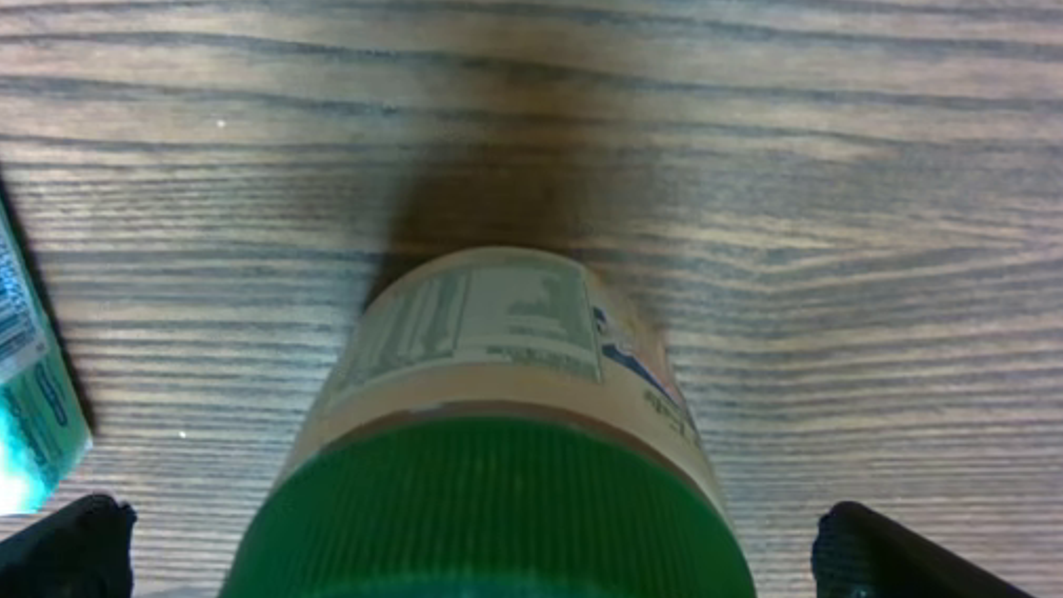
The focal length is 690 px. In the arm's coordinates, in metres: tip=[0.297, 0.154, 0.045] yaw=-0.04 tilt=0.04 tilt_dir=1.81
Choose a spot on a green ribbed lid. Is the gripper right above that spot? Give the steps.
Green ribbed lid: pixel (476, 540)
Going straight down, the gripper lands at: (494, 354)
Offset right in the picture: about -0.001 m
Offset up in the picture: about 0.024 m, after correcting for the viewing angle (in raw pixels, the point is below the landing spot)
Picture right, in the arm's axes = (cos(yaw), sin(yaw)) = (cos(-0.04), sin(-0.04)) = (0.999, -0.040)
Picture up, in the arm's axes = (-sin(yaw), cos(yaw)) = (0.040, 0.999)
Move = offset right * picture right + offset up * picture up = -0.001 * (0.999, -0.040) + 0.024 * (0.040, 0.999) = (0.000, 0.024) m
Goal = tip + move = (0.297, 0.154) + (0.000, 0.024) = (0.297, 0.178) m
Distance to move = sqrt(0.000^2 + 0.024^2) = 0.024 m
Lined up (within 0.02 m)? 0.024 >= 0.02, so no
